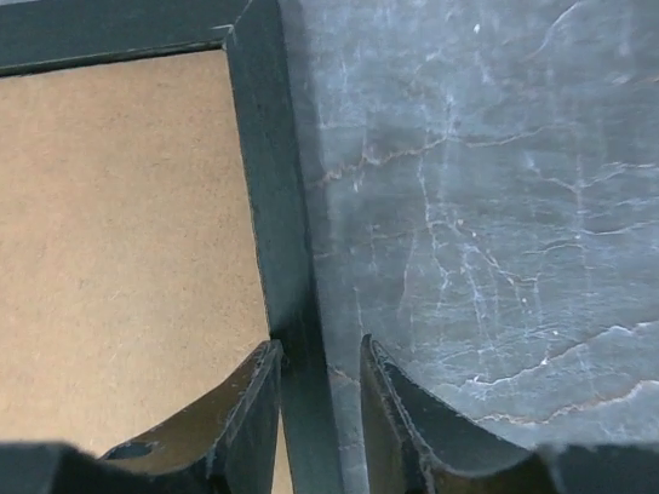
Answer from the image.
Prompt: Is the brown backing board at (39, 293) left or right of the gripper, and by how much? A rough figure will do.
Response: 9cm left

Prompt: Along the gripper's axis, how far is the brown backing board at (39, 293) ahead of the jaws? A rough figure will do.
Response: 2cm

